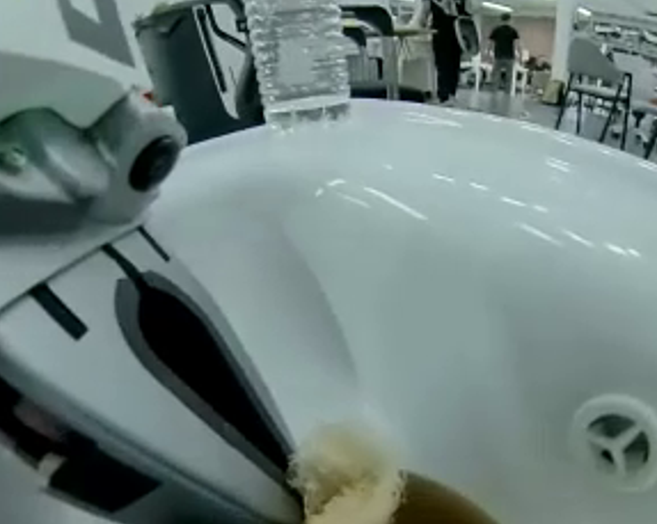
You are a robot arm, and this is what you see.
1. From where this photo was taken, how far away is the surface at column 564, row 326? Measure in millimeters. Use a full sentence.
The camera sees the surface at column 564, row 326 at a depth of 93 mm.
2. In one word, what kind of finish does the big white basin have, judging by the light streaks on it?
Glossy
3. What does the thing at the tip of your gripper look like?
A pale yellowish, fuzzy scrubber-like object
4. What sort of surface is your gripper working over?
A shiny white sink basin
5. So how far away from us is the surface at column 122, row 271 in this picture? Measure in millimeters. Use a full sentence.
The camera is separated from the surface at column 122, row 271 by 103 mm.
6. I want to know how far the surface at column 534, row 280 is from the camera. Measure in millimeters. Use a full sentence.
In this image, the depth of the surface at column 534, row 280 is roughly 107 mm.
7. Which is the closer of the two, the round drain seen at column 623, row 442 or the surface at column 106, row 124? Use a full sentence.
Of the two, the round drain seen at column 623, row 442 and the surface at column 106, row 124, the one nearest the camera is the round drain seen at column 623, row 442.
